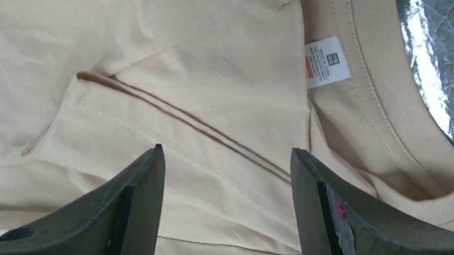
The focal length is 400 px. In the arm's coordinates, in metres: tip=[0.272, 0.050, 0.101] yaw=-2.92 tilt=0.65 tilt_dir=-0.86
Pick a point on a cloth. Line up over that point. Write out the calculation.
Cloth: pixel (160, 30)
Spot straight below the gripper: (274, 100)
Error right in the image ≈ -0.056 m
Error up in the image ≈ 0.039 m
Image right, in the arm's axes = (cos(yaw), sin(yaw)) = (cos(-2.92), sin(-2.92)) = (-0.976, -0.220)
Image up, in the arm's axes = (-sin(yaw), cos(yaw)) = (0.220, -0.976)
Move = error right × image right + error up × image up = -0.056 × (-0.976, -0.220) + 0.039 × (0.220, -0.976) = (0.063, -0.026) m
New position = tip + move = (0.272, 0.050) + (0.063, -0.026) = (0.335, 0.024) m
Length of the move = √(0.063² + (-0.026)²) = 0.068 m
Lined up already (within 0.02 m)? 0.068 ≥ 0.02, so no
